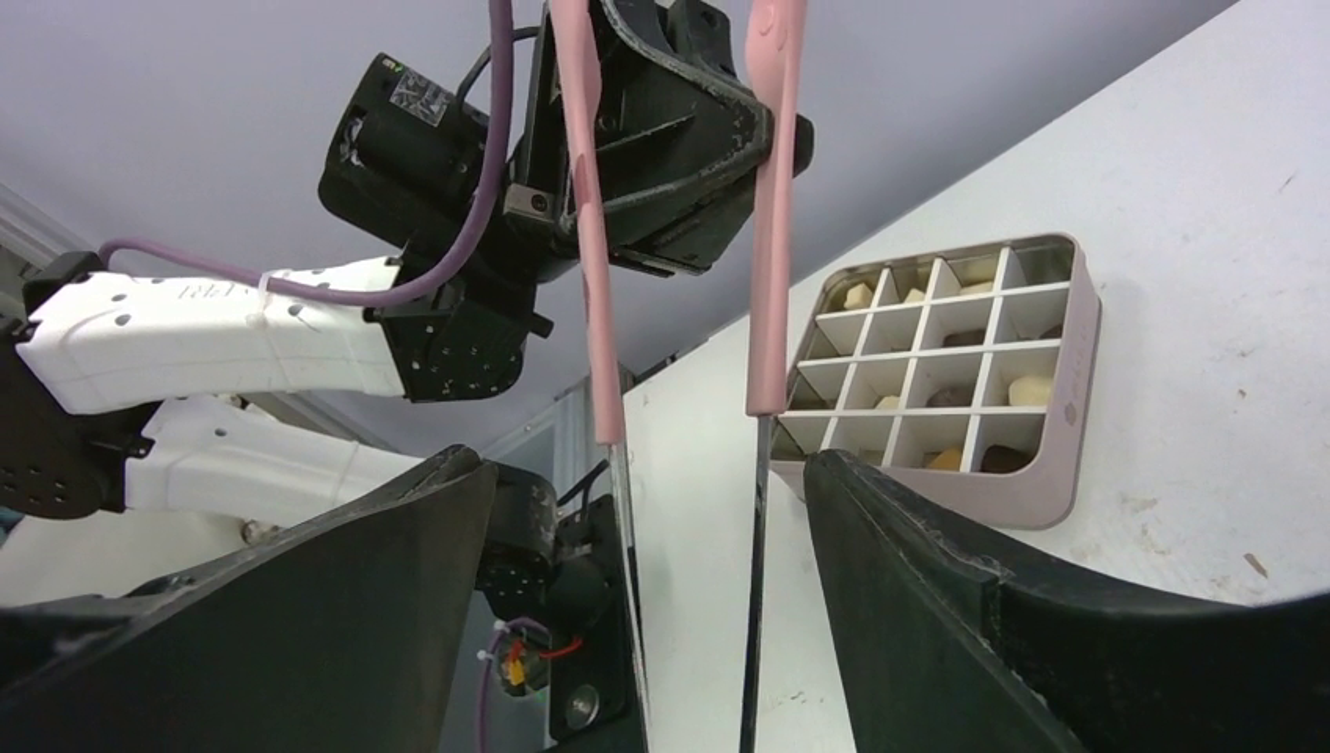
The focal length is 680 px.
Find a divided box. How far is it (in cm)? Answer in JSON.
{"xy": [944, 364], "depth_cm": 43.1}
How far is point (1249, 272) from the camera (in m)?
0.40
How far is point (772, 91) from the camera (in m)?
0.17
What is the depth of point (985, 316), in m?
0.45
